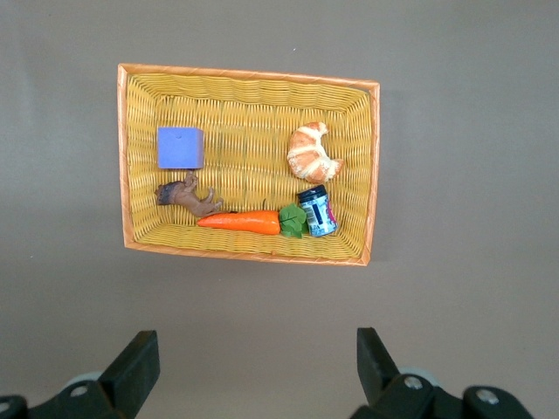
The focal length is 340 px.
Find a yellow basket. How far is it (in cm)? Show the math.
Pixel: (249, 113)
Edges: (119, 157), (377, 173)
Span in pixels = √((377 − 119)² + (173 − 157)²) = 258 px
Actual span ≈ 39.9 cm
Depth = focal length × actual span / span in pixels = 340 × 39.9 / 258 = 52.6 cm
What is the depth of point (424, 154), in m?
0.587
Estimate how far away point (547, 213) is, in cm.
60.0
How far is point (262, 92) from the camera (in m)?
0.537
